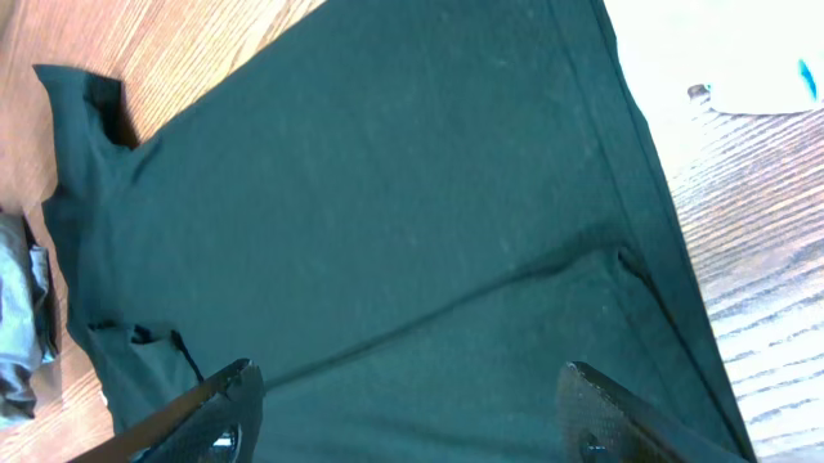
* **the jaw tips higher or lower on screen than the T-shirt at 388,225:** lower
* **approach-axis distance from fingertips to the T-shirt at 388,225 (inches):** 7.2
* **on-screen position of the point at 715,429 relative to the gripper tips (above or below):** below
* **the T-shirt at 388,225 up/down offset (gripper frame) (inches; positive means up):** -1.7
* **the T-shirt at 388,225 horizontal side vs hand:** left
